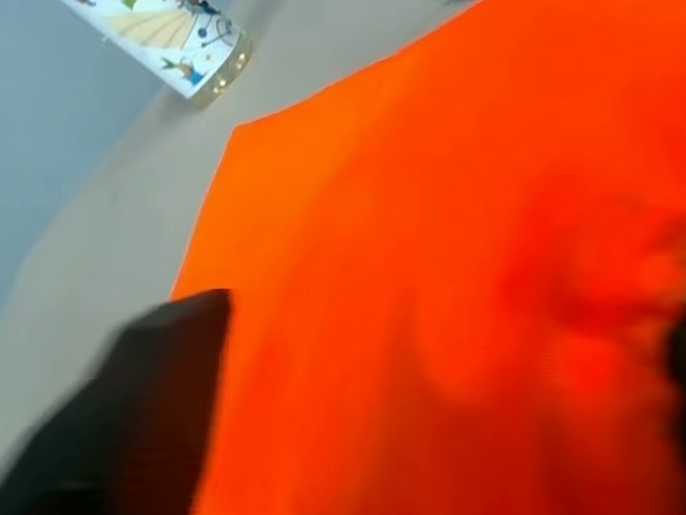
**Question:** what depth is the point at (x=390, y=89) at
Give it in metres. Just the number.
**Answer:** 0.170

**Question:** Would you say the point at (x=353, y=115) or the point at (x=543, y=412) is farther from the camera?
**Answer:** point at (x=353, y=115)

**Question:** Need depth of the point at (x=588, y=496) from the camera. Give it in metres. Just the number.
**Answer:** 0.078

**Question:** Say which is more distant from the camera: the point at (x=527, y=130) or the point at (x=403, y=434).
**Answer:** point at (x=527, y=130)

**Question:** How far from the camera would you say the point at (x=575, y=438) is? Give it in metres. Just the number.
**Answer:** 0.081

